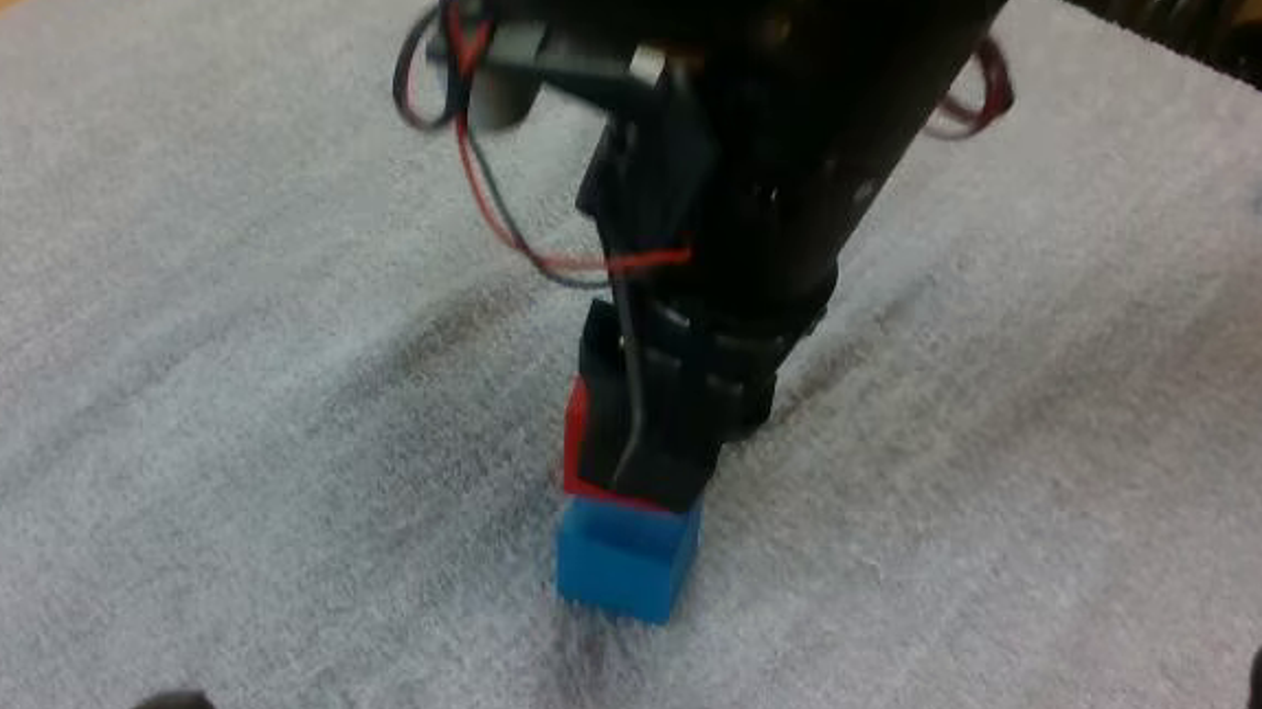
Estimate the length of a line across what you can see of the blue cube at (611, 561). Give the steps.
Actual size ≈ 4.2 cm
Opposite edges: (557, 559), (691, 564)
Apparent size = √((691 − 557)² + (564 − 559)²) = 134 px
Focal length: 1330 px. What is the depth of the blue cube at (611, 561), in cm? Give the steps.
Depth = focal length × actual size ÷ apparent size = 1330 × 4.2 ÷ 134 = 41.7 cm
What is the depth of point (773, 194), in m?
0.28
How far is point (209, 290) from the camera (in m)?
0.51
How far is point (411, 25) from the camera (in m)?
0.61
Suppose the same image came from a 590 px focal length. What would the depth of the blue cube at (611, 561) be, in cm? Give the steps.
Depth = focal length × actual size ÷ apparent size = 590 × 4.2 ÷ 134 = 18.5 cm
